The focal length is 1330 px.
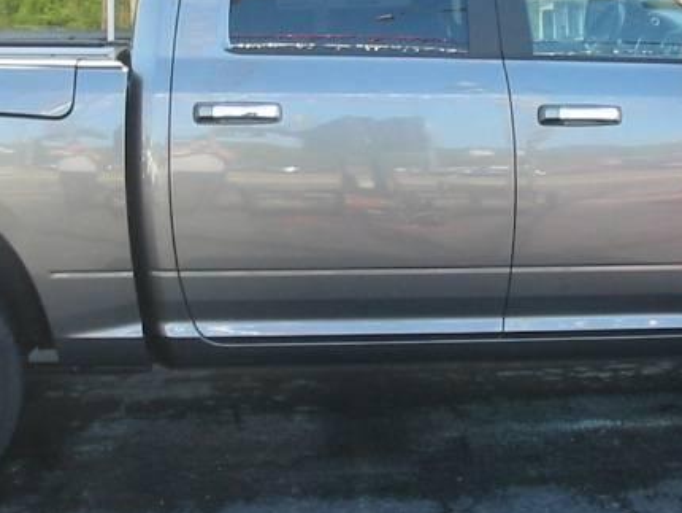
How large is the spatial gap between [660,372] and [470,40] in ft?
6.92

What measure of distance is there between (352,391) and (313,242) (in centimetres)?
144

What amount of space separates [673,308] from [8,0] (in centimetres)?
835

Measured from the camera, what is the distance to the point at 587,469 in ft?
14.9

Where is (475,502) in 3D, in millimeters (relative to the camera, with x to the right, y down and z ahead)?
(426, 776, 4271)

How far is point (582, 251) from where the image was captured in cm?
422

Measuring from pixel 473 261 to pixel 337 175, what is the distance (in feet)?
1.71

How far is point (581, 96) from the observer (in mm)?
4160

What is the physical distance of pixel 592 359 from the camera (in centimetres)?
443

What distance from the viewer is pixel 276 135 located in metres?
4.06

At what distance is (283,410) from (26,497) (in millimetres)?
1178

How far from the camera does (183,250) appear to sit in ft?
13.5

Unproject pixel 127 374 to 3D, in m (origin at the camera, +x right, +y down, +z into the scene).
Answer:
(-0.91, 0.50, 5.74)

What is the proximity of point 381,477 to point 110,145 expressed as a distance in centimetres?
145

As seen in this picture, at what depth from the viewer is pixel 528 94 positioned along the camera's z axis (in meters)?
4.14

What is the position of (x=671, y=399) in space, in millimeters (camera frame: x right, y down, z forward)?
(1317, 566, 5315)

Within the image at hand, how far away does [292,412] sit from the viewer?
17.1 feet

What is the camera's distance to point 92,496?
14.3 ft
